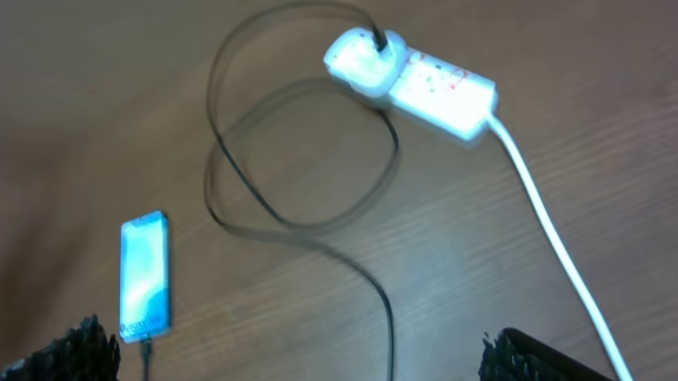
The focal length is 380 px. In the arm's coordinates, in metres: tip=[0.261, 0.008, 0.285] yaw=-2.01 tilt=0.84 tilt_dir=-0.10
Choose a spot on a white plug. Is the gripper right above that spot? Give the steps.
White plug: pixel (398, 77)
Where the gripper would land: (419, 347)
Offset right in the picture ≈ 0.004 m
Offset up in the picture ≈ 0.283 m
Picture right, in the arm's axes = (cos(yaw), sin(yaw)) = (cos(-2.01), sin(-2.01)) = (-0.425, -0.905)
Picture up, in the arm's axes = (-sin(yaw), cos(yaw)) = (0.905, -0.425)
Move = offset right × picture right + offset up × picture up = 0.004 × (-0.425, -0.905) + 0.283 × (0.905, -0.425) = (0.254, -0.124) m
New position = tip + move = (0.261, 0.008) + (0.254, -0.124) = (0.515, -0.116) m
Length of the move = √(0.254² + (-0.124)²) = 0.283 m
Lined up (within 0.02 m)? 0.283 ≥ 0.02, so no
